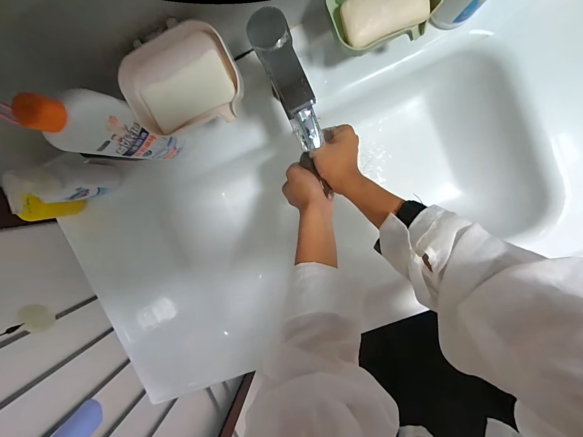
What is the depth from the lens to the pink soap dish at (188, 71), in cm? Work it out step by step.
Opposite edges: (130, 107), (231, 54)
Physical span across the line of sight ~ 13.5 cm
Span in pixels = sqrt((231 - 130)**2 + (107 - 54)**2) = 114 px
Focal length ~ 280 px
Depth = focal length * physical span / span in pixels = 280 * 13.5 / 114 = 33.2 cm
